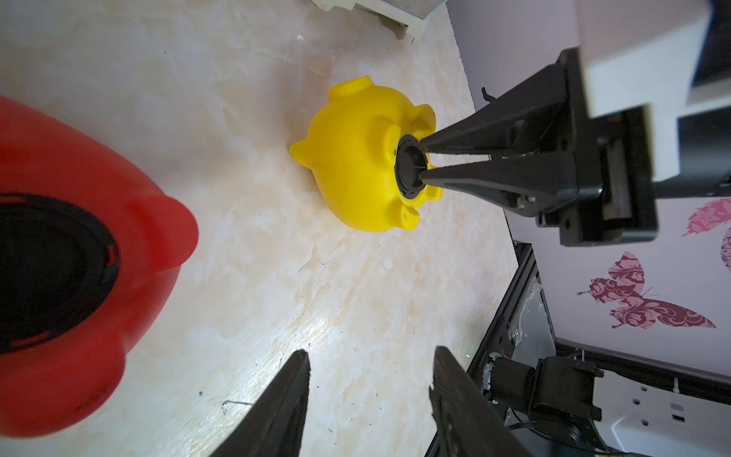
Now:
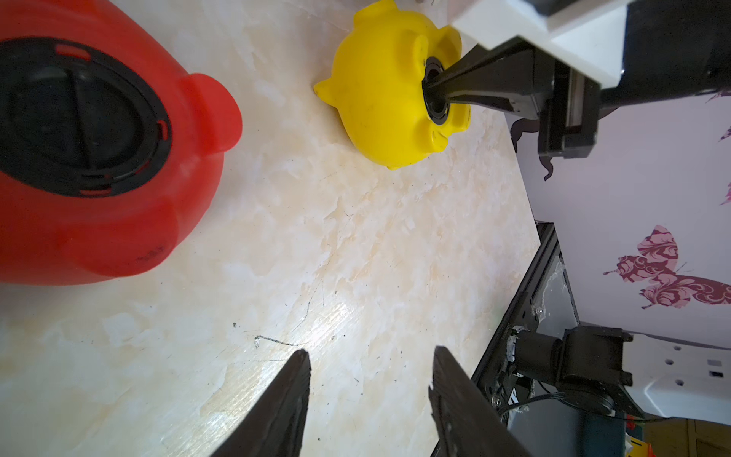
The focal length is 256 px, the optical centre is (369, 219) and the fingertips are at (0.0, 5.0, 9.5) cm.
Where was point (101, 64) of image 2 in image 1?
[37, 206]
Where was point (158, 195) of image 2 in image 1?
[103, 326]
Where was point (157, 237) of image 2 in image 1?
[99, 377]
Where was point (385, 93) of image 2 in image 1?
[357, 176]
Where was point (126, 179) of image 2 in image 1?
[65, 318]
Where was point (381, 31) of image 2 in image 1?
[354, 113]
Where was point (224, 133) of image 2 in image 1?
[178, 250]
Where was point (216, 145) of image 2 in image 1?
[169, 262]
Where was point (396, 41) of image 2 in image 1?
[368, 129]
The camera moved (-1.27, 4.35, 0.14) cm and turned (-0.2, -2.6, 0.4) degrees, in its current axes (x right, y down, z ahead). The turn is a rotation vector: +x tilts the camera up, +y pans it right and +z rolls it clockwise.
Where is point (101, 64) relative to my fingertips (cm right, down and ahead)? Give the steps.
Same point in image 1: (37, 206)
Lens distortion: small
Corrected for the turn = (37, 206) rotated by (0.2, 2.6, -0.4) degrees = (66, 208)
Parallax in y = 208 - 64 = 144 px
Pixels from centre = 208 - 219 = -11 px
Depth = (focal length * move down - pixels from centre * move ahead) / parallax = (256 * 4.35 - (-11) * 0.14) / 144 = (1113.6 - (-1.54)) / 144 = 1115.14 / 144 = 7.7 cm
Right of the camera ≈ -8.1 cm
Down from the camera ≈ -4.4 cm
From the fingertips = (right, down, depth) - fingertips = (-8.1, -4.4, 7.7) - (0.0, 5.0, 9.5) = (-8.1, -9.4, -1.8) cm
Between the fingers? no
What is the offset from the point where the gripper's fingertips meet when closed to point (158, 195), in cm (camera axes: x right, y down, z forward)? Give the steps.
Same point in image 1: (103, 326)
Lens distortion: small
Corrected for the turn = (103, 326) rotated by (0.2, 2.6, -0.4) degrees = (127, 322)
Parallax in y = 322 - 195 = 127 px
Pixels from centre = 322 - 219 = 103 px
Depth = (focal length * move down - pixels from centre * move ahead) / parallax = (256 * 4.35 - 103 * 0.14) / 127 = (1113.6 - 14.42) / 127 = 1099.18 / 127 = 8.7 cm
Right of the camera = (x - centre x) * depth / focal length = (158 - 369) * 8.7 / 256 = -7.2 cm
Down from the camera = (y - centre y) * depth / focal length = (195 - 219) * 8.7 / 256 = -0.8 cm
From the fingertips = (right, down, depth) - fingertips = (-7.2, -0.8, 8.7) - (0.0, 5.0, 9.5) = (-7.2, -5.8, -0.8) cm
Between the fingers? no
